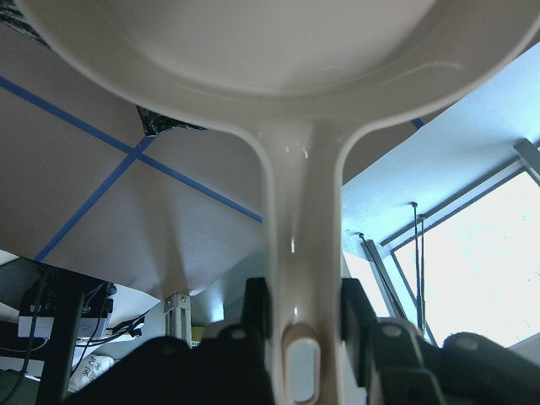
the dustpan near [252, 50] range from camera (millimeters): 193
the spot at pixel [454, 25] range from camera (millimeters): 184
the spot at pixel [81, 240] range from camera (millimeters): 512
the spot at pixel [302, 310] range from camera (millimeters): 151
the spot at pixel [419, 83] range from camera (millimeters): 173
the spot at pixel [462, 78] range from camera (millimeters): 157
